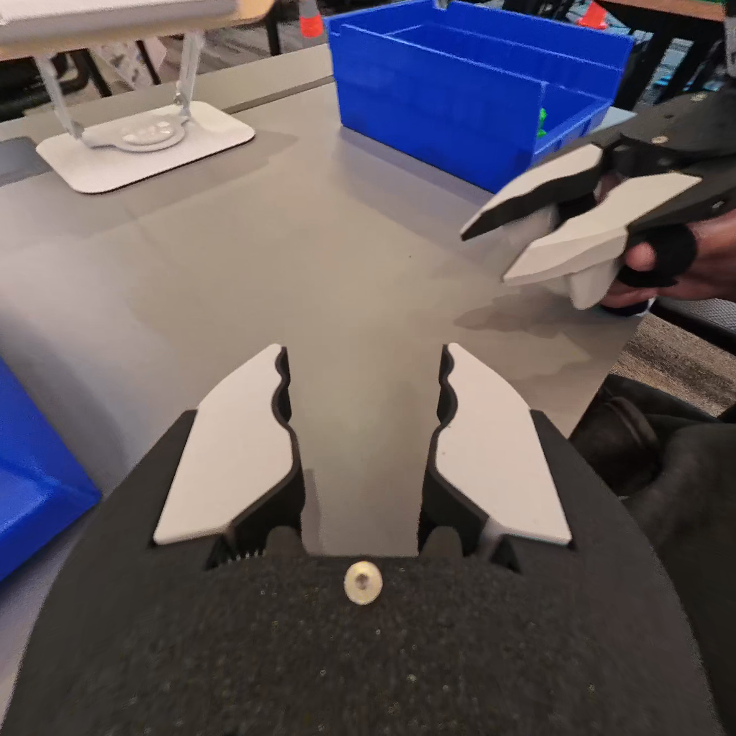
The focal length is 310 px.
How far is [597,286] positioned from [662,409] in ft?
0.788

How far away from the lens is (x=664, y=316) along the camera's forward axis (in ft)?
0.980

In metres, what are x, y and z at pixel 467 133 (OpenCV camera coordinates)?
(0.106, -0.249, 0.328)

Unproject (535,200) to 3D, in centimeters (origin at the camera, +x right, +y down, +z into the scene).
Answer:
(10.7, -10.7, 19.7)

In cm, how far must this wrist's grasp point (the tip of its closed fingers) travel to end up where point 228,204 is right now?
29.1

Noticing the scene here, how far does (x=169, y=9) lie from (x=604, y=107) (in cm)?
46.2

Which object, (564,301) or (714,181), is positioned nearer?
(714,181)

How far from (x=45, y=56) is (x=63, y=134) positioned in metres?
0.176

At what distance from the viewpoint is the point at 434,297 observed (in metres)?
0.264

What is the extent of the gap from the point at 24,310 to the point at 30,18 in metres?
0.210

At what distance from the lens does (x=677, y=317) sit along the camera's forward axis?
0.292 metres

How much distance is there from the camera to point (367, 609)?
0.046 m

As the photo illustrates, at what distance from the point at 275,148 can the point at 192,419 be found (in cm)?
43.8

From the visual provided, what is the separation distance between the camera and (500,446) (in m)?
0.078

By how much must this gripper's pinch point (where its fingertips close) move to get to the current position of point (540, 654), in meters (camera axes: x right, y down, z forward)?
(0.024, 0.048, -0.101)

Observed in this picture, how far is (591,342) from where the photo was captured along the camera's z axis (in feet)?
0.791

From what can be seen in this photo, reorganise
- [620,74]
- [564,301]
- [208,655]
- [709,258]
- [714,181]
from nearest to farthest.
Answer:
[208,655] → [714,181] → [709,258] → [564,301] → [620,74]

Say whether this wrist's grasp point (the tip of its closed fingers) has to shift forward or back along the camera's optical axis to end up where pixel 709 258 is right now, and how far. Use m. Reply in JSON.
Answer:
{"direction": "forward", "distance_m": 0.045}

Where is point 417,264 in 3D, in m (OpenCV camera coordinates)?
(0.046, -0.096, 0.286)

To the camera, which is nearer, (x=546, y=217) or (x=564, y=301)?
(x=546, y=217)

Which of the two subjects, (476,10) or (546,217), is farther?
(476,10)

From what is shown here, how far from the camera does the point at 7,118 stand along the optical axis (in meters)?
1.152

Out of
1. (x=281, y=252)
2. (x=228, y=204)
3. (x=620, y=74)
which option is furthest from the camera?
(x=620, y=74)

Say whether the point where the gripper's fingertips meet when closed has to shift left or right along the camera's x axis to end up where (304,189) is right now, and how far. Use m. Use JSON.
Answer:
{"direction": "left", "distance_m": 0.070}

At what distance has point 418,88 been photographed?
13.02 inches

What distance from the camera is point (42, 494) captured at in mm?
127

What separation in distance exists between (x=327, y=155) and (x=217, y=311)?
27.6cm
